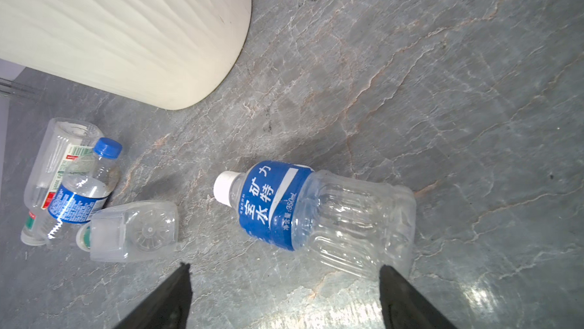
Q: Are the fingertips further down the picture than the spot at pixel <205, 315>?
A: No
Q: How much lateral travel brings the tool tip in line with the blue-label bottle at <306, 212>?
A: 1.8 cm right
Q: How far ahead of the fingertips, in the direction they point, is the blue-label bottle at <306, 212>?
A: Roughly 6.2 cm
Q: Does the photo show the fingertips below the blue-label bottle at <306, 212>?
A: Yes
